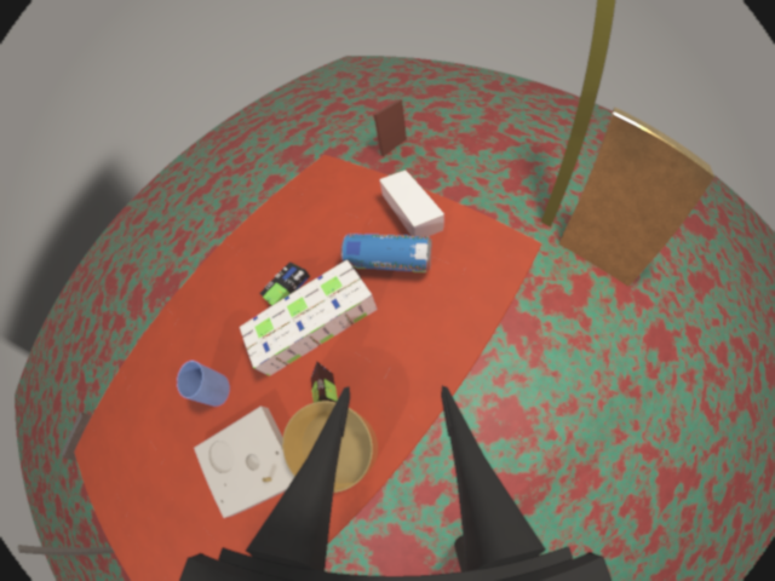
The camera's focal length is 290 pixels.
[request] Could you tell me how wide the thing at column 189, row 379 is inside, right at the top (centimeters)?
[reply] about 5.3 centimetres
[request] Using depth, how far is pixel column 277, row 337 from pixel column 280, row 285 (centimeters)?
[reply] about 11.5 centimetres
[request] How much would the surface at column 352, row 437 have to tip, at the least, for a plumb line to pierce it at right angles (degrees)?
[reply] about 0°
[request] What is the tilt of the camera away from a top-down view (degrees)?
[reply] about 31°
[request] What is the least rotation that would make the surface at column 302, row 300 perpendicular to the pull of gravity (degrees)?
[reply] about 0°
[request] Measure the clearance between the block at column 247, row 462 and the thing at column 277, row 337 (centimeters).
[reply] about 4.9 centimetres
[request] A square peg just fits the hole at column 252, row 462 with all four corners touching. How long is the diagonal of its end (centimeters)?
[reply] about 2.4 centimetres
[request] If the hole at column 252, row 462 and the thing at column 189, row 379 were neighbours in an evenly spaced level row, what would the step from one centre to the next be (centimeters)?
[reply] about 13.8 centimetres
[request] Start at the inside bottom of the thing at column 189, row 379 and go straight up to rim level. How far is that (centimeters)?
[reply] about 6.2 centimetres
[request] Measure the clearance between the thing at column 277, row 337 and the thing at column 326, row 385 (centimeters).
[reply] about 3.6 centimetres
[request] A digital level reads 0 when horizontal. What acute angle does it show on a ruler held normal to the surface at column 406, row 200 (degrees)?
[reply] about 89°
